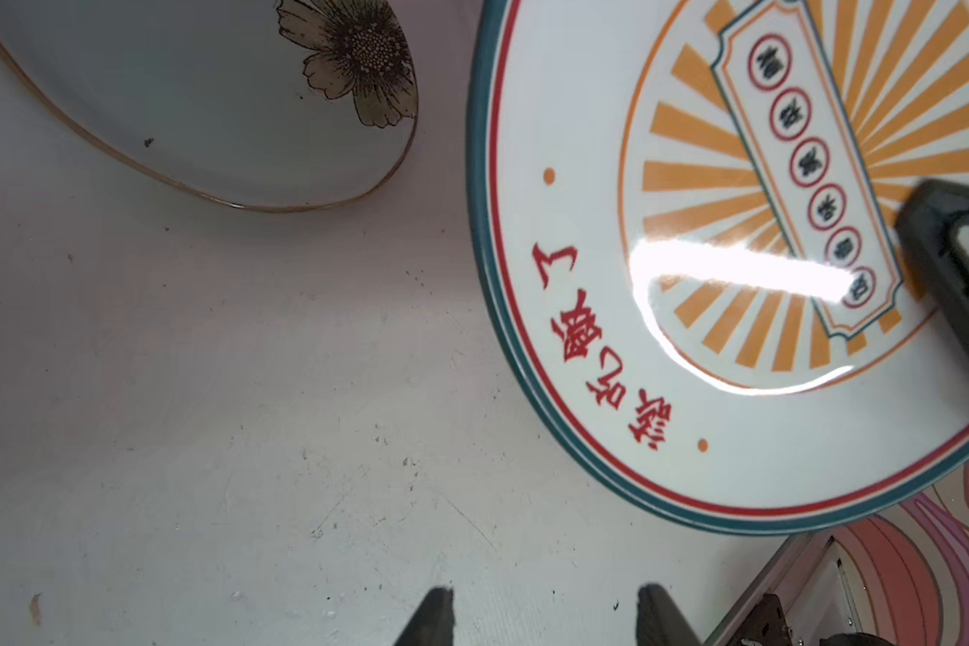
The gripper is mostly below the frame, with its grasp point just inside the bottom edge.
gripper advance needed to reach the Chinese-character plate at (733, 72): 7.6 centimeters
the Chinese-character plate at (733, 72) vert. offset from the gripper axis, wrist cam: Up: 8.9 centimeters
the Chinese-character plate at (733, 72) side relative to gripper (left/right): Right
